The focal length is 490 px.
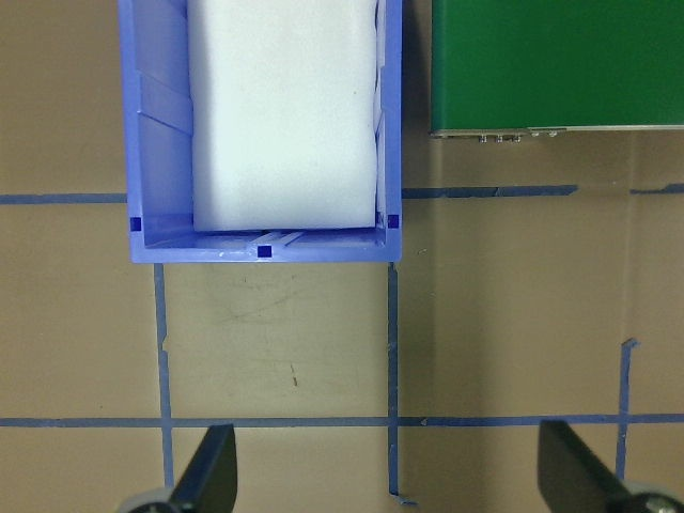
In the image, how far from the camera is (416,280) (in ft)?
1.64

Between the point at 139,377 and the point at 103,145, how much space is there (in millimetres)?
242

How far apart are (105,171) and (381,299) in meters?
0.31

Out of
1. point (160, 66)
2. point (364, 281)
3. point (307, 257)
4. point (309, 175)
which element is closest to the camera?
point (307, 257)

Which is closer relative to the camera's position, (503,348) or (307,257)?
(307,257)

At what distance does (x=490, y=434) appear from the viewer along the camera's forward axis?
517 mm

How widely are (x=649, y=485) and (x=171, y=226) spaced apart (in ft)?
1.78

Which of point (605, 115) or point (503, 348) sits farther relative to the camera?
point (503, 348)

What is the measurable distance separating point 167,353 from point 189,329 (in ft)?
0.12

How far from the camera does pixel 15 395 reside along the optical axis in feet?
1.74

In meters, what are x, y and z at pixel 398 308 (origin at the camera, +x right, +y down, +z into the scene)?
(0.053, 0.052, 0.504)

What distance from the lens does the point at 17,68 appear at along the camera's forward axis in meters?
0.49

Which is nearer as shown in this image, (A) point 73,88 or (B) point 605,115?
(B) point 605,115

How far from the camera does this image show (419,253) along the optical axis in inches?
19.53

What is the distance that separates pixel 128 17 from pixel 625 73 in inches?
15.10

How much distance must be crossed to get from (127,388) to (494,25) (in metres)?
0.50

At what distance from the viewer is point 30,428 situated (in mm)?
534

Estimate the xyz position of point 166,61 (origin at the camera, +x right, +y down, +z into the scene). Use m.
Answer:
(-0.146, -0.159, 0.401)

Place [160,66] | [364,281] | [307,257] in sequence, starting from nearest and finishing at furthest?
[307,257]
[160,66]
[364,281]

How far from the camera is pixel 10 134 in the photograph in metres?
0.50

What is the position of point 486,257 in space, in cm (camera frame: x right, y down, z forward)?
(14.0, 0.0, 49.4)

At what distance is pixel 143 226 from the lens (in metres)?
0.36

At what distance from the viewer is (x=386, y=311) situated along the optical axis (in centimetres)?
50.5
